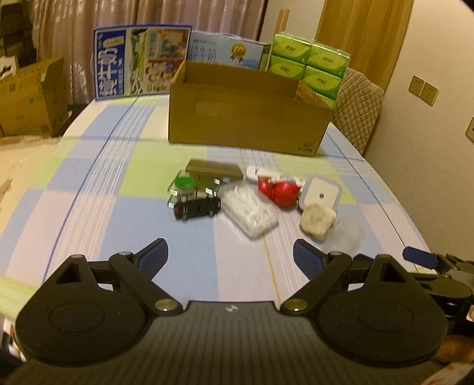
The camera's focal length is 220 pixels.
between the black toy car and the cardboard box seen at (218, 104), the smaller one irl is the black toy car.
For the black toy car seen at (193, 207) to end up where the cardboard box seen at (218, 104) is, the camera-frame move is 2.7 cm right, 17.9 cm up and 9.3 cm forward.
